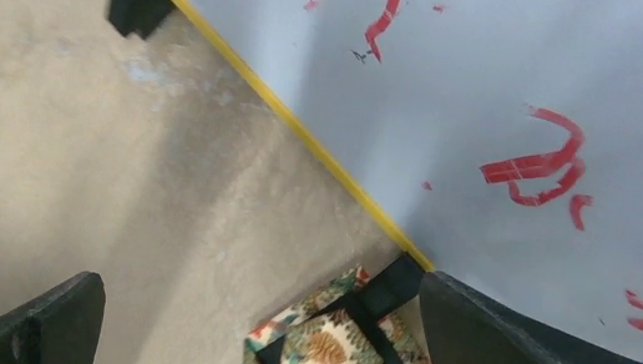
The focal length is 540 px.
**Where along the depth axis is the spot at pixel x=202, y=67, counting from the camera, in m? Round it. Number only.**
0.23

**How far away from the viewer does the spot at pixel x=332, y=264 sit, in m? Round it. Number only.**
0.21

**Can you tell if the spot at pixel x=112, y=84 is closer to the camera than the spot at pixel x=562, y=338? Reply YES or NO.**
NO.

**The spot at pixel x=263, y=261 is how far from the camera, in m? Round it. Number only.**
0.22

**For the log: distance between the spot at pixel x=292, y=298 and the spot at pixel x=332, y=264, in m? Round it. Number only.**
0.02

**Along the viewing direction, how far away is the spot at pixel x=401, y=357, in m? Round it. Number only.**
0.20

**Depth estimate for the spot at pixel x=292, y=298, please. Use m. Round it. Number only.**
0.22

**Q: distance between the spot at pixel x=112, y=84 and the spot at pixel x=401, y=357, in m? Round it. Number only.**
0.17

